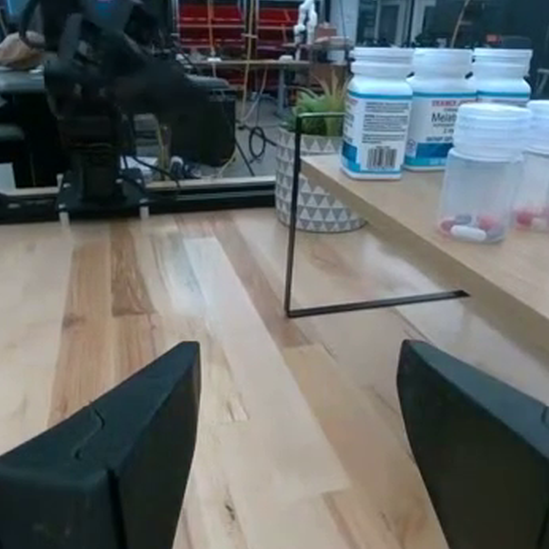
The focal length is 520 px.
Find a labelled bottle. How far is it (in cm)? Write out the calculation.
Position in the image: (380, 92)
Edges: (346, 109), (408, 116)
Apparent span = √((408 − 346)² + (116 − 109)²) = 62 px
Actual span ≈ 4.1 cm
Depth = focal length × actual span ÷ apparent span = 520 × 4.1 ÷ 62 = 34.4 cm
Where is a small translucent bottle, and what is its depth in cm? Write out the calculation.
Position in the image: (492, 124)
Edges: (471, 240), (495, 105)
Apparent span = √((495 − 471)² + (240 − 105)²) = 137 px
Actual span ≈ 6.2 cm
Depth = focal length × actual span ÷ apparent span = 520 × 6.2 ÷ 137 = 23.5 cm
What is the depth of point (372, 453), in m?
0.32
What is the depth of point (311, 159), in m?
0.41
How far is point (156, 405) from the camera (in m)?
0.08
